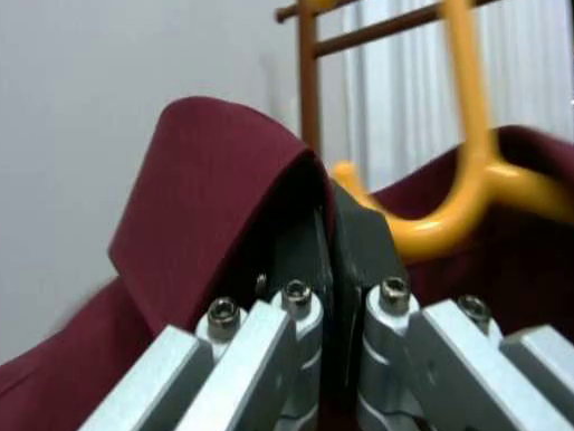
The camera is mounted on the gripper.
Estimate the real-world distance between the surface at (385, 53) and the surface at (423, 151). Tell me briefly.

9.5in

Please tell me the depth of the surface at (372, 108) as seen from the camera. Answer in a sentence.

It's 41.3in away.

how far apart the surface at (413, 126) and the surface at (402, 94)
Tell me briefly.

Roughly 3.1in.

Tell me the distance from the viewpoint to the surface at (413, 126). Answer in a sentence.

It's 41.2in away.

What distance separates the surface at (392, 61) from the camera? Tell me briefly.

Approximately 41.2in.

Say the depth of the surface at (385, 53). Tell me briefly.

41.3in.

